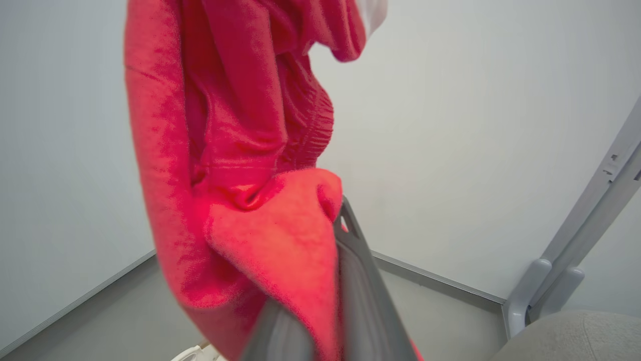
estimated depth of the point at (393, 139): 59.1cm.
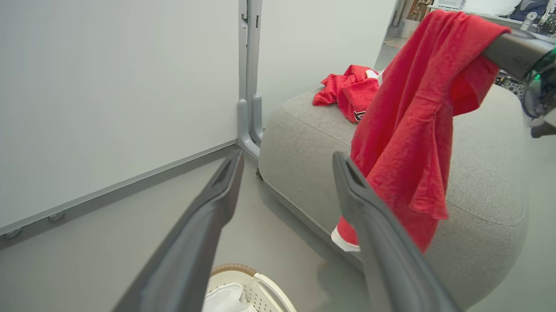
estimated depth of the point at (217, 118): 73.1cm.
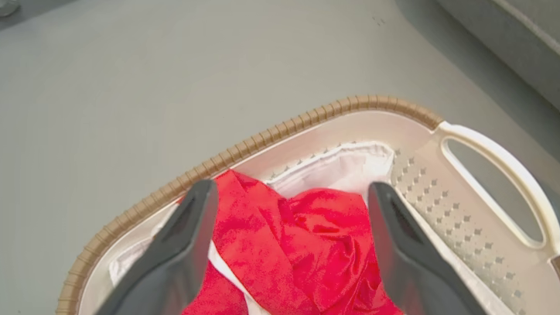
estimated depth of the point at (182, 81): 47.4cm.
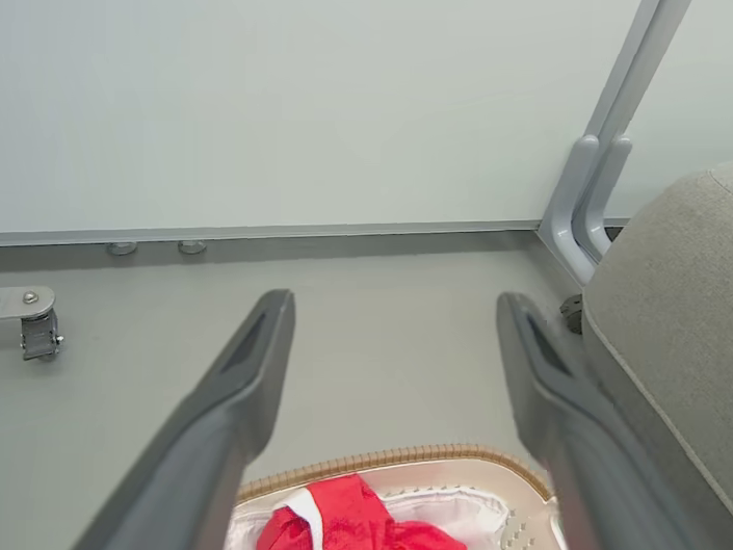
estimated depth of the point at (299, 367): 63.1cm.
